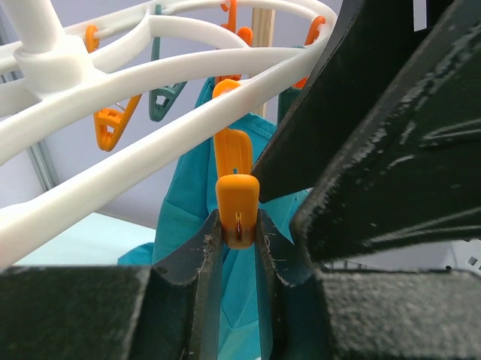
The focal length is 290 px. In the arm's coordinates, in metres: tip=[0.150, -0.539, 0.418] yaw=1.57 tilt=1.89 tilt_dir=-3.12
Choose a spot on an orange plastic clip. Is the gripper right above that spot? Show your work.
Orange plastic clip: pixel (237, 199)
Spot straight below the gripper: (238, 211)
Error right in the picture ≈ -0.001 m
Error up in the picture ≈ -0.021 m (measured parallel to the ground, though from here the point appears above the landing spot)
Picture right, in the arm's axes = (cos(yaw), sin(yaw)) = (cos(1.57), sin(1.57)) = (0.001, 1.000)
Picture up, in the arm's axes = (-sin(yaw), cos(yaw)) = (-1.000, 0.001)
Move = error right * picture right + error up * picture up = -0.001 * (0.001, 1.000) + (-0.021) * (-1.000, 0.001) = (0.021, -0.001) m
Goal = tip + move = (0.150, -0.539) + (0.021, -0.001) = (0.171, -0.540) m
Distance to move = sqrt(0.021^2 + (-0.001)^2) = 0.021 m
Lined up (within 0.02 m)? 0.021 >= 0.02, so no
